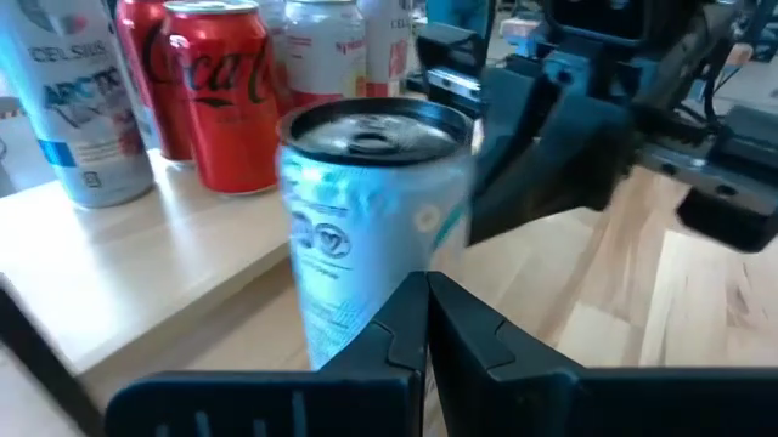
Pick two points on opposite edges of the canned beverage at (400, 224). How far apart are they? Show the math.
True span: about 5.2 cm
Edges: (291, 240), (468, 215)
Span in pixels = sqrt((468 - 291)^2 + (240 - 215)^2) = 179 px
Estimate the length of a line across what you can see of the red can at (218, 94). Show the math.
True span: about 5.5 cm
Edges: (187, 102), (273, 81)
Span in pixels = sqrt((273 - 187)^2 + (102 - 81)^2) = 89 px
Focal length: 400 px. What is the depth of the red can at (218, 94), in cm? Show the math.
Depth = focal length * true span / span in pixels = 400 * 5.5 / 89 = 24.7 cm
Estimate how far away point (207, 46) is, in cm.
22.4
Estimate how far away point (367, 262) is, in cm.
10.6
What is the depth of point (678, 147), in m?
0.156
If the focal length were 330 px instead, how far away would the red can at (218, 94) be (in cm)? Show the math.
Depth = focal length * true span / span in pixels = 330 * 5.5 / 89 = 20.4 cm
